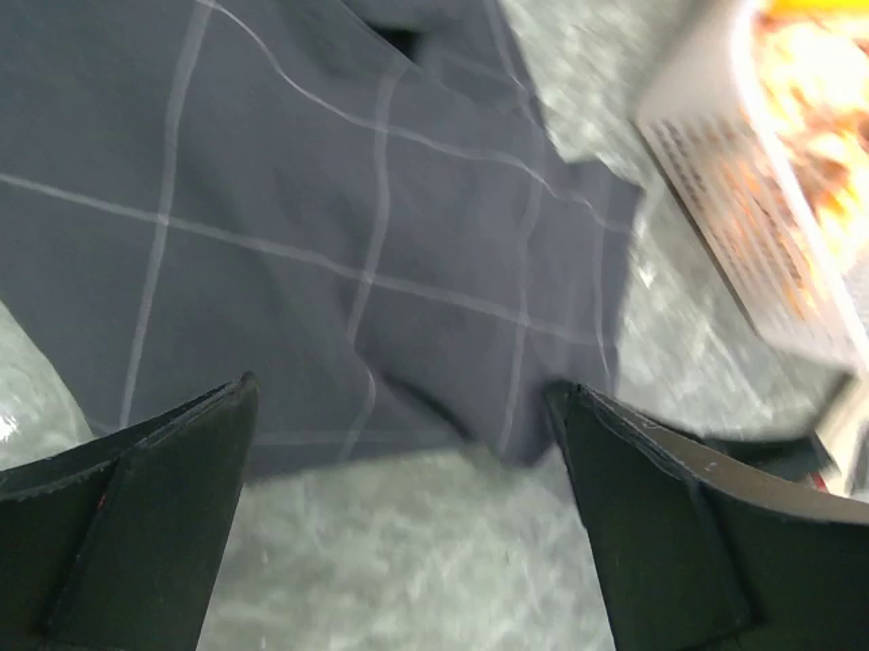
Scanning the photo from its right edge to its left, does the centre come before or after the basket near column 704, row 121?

after

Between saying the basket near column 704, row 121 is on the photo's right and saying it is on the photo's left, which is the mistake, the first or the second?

the second

